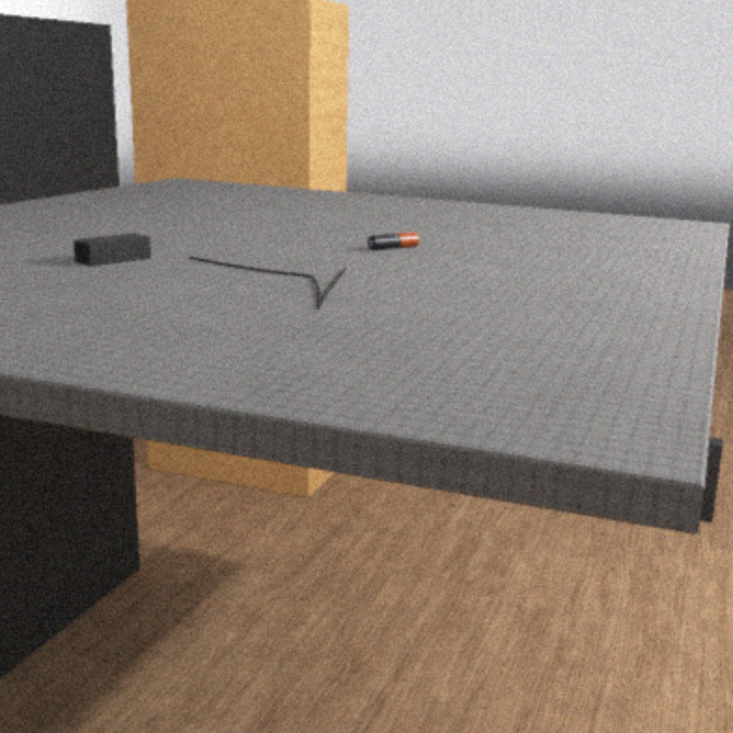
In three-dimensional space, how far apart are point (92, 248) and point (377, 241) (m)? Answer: 0.323 m
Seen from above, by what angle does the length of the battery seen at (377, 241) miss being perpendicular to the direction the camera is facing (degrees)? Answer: 34 degrees
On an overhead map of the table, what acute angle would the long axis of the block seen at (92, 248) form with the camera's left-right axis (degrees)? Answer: 47 degrees
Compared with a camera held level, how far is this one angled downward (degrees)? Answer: 17 degrees
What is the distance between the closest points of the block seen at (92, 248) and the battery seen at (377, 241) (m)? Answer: 0.253 m
